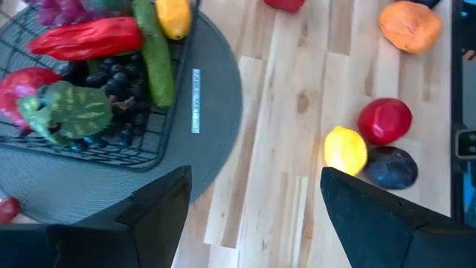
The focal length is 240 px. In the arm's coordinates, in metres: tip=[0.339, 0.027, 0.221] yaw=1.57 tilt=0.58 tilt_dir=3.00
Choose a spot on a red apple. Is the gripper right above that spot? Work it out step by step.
Red apple: at (385, 116)
Spot straight below the gripper: (232, 186)
Offset right in the picture ≈ 0.201 m
Offset up in the picture ≈ 0.089 m
Picture right, in the arm's axes = (cos(yaw), sin(yaw)) = (cos(1.57), sin(1.57)) = (0.001, 1.000)
Picture up, in the arm's axes = (-sin(yaw), cos(yaw)) = (-1.000, 0.001)
Move = offset right × picture right + offset up × picture up = 0.201 × (0.001, 1.000) + 0.089 × (-1.000, 0.001) = (-0.089, 0.201) m
Target = tip + move = (0.339, 0.027) + (-0.089, 0.201) = (0.250, 0.228) m
Distance to move = √((-0.089)² + 0.201²) = 0.220 m
Lined up (within 0.02 m)? 0.220 ≥ 0.02, so no
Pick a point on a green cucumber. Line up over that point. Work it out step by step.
Green cucumber: at (156, 53)
Spot straight below the gripper: (232, 186)
Offset right in the picture ≈ -0.103 m
Offset up in the picture ≈ 0.168 m
Picture right, in the arm's axes = (cos(yaw), sin(yaw)) = (cos(1.57), sin(1.57)) = (0.001, 1.000)
Picture up, in the arm's axes = (-sin(yaw), cos(yaw)) = (-1.000, 0.001)
Move = offset right × picture right + offset up × picture up = -0.103 × (0.001, 1.000) + 0.168 × (-1.000, 0.001) = (-0.168, -0.103) m
Target = tip + move = (0.339, 0.027) + (-0.168, -0.103) = (0.171, -0.076) m
Distance to move = √((-0.168)² + (-0.103)²) = 0.197 m
Lined up already (within 0.02 m)? 0.197 ≥ 0.02, so no
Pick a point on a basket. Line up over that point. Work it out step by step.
Basket: at (139, 157)
Spot straight below the gripper: (232, 186)
Offset right in the picture ≈ -0.127 m
Offset up in the picture ≈ 0.038 m
Picture right, in the arm's axes = (cos(yaw), sin(yaw)) = (cos(1.57), sin(1.57)) = (0.001, 1.000)
Picture up, in the arm's axes = (-sin(yaw), cos(yaw)) = (-1.000, 0.001)
Move = offset right × picture right + offset up × picture up = -0.127 × (0.001, 1.000) + 0.038 × (-1.000, 0.001) = (-0.038, -0.127) m
Target = tip + move = (0.339, 0.027) + (-0.038, -0.127) = (0.301, -0.100) m
Distance to move = √((-0.038)² + (-0.127)²) = 0.133 m
Lined up already (within 0.02 m)? 0.133 ≥ 0.02, so no
